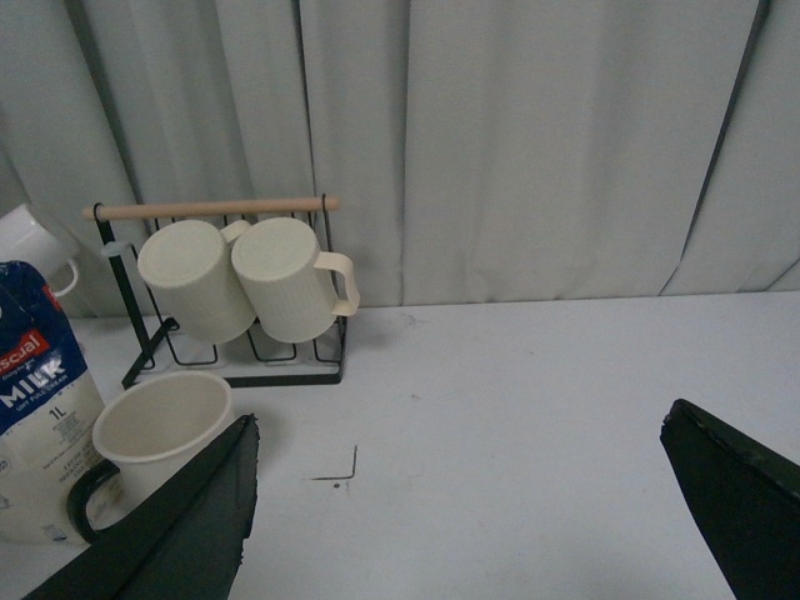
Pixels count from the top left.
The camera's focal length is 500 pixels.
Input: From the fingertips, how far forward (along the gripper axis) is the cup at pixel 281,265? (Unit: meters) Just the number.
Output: 0.298
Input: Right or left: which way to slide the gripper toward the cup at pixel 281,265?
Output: left
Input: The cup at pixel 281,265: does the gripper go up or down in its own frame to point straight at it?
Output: down
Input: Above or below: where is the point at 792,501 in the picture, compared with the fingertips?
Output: below
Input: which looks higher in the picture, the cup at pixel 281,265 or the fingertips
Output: the cup at pixel 281,265
